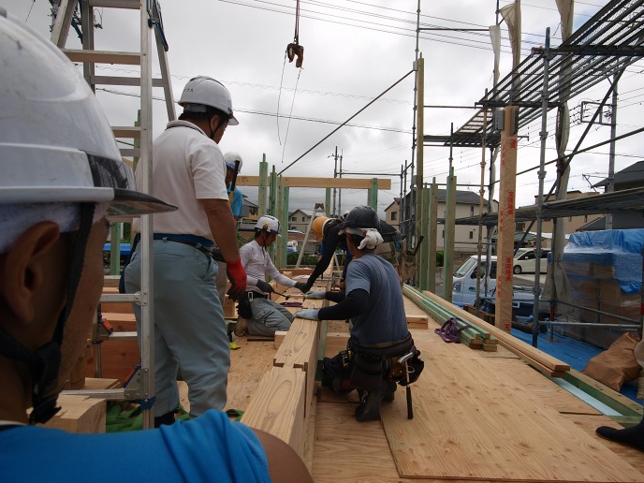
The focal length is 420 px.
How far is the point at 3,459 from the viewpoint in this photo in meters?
0.42

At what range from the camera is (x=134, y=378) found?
6.36 feet

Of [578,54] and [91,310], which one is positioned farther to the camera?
[578,54]

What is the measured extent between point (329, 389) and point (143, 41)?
2.85 m

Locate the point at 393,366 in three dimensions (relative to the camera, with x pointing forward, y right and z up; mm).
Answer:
(2997, 515, -899)

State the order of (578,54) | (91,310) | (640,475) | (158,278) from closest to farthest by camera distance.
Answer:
(91,310) < (158,278) < (640,475) < (578,54)

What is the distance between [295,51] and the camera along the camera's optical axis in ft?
13.8

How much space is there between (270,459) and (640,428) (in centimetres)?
337

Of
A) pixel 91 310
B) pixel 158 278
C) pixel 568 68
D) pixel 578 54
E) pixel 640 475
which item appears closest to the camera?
pixel 91 310

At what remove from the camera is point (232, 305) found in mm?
5831

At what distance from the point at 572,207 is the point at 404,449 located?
497 cm

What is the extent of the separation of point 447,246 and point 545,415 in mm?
7069

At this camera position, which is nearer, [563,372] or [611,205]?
[563,372]

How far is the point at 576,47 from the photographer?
5421 millimetres

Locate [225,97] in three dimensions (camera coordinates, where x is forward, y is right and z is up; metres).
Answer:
(2.34, -0.54, 0.81)

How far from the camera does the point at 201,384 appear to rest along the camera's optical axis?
1.99 metres

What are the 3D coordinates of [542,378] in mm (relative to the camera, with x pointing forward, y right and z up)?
(4159, 2201, -1369)

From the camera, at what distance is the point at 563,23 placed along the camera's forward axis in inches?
312

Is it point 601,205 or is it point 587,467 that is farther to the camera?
point 601,205

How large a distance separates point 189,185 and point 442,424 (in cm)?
232

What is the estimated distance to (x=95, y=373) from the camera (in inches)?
105

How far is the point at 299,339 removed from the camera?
108 inches

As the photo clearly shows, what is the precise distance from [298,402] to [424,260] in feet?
31.3
